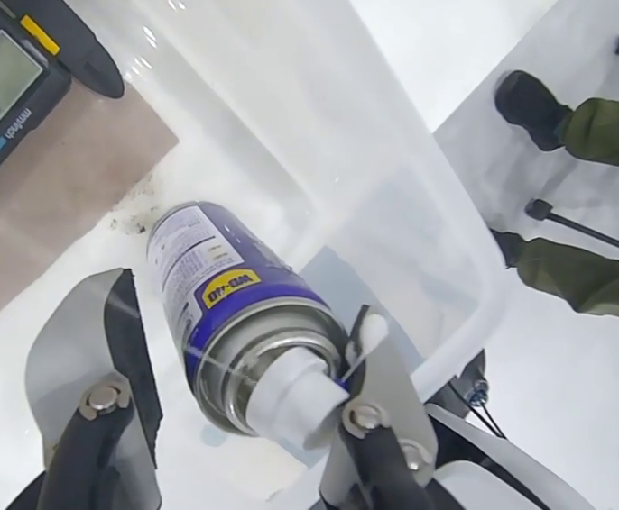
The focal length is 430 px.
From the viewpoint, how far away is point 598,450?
209.1 cm

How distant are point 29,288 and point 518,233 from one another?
139.1cm

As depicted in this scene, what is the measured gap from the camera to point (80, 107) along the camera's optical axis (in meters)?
0.146

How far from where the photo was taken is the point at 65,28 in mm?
129

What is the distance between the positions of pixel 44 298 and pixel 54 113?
0.236ft

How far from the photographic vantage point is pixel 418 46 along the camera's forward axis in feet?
0.655

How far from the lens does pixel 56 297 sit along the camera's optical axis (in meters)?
0.164

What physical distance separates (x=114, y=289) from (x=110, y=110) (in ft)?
0.242

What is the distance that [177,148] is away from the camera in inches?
6.58

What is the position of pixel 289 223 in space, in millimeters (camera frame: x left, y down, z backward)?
(9, -14, -201)

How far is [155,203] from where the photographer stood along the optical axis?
170 millimetres

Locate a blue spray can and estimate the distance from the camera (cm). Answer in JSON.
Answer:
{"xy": [223, 286], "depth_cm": 11.4}

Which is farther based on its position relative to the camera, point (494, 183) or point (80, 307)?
point (494, 183)

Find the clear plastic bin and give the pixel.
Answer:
(384, 196)

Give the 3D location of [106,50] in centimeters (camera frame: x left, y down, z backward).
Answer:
(6.5, -6.7, -13.9)

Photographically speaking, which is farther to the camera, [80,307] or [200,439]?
[200,439]

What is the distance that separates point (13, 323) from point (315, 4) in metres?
0.173

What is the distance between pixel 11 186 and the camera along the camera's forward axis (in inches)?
5.65

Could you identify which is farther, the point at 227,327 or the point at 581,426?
the point at 581,426
